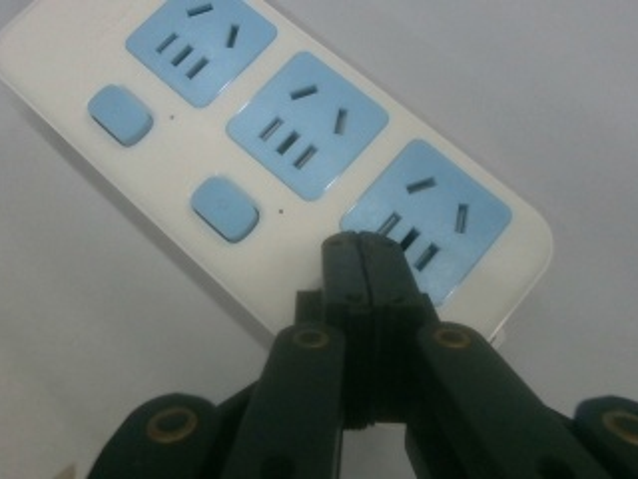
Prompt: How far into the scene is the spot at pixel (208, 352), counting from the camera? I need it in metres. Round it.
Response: 0.14 metres.

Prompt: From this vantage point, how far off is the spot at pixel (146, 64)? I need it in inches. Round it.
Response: 5 inches.

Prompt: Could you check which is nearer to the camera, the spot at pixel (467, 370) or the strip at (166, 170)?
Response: The spot at pixel (467, 370).

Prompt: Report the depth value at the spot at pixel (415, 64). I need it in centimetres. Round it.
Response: 16 centimetres.

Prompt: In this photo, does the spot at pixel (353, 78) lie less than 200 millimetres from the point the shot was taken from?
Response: Yes.

